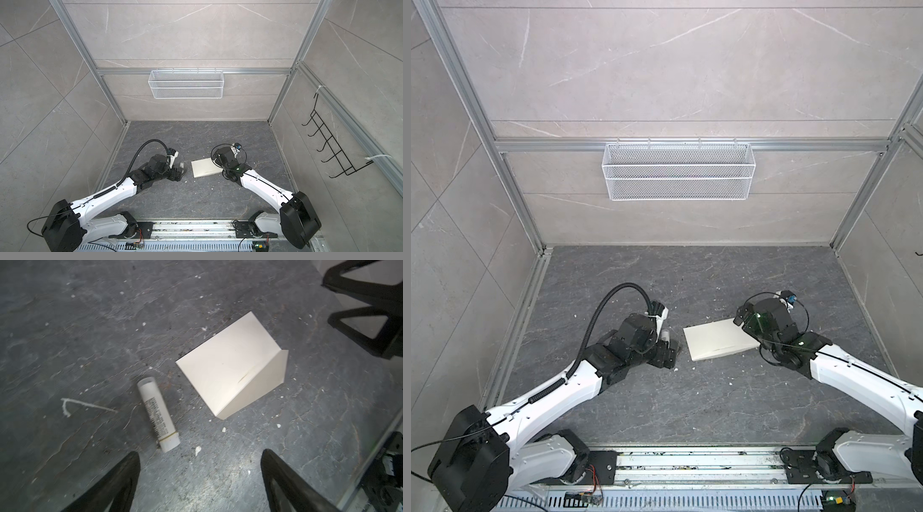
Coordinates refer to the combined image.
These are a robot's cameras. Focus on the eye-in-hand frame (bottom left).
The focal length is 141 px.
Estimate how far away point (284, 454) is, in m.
0.249
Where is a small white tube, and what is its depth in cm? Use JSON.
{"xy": [158, 412], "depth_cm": 18.9}
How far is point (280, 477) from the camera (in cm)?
7.0
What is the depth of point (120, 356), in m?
0.221
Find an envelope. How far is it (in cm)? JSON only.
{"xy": [231, 364], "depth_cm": 27.4}
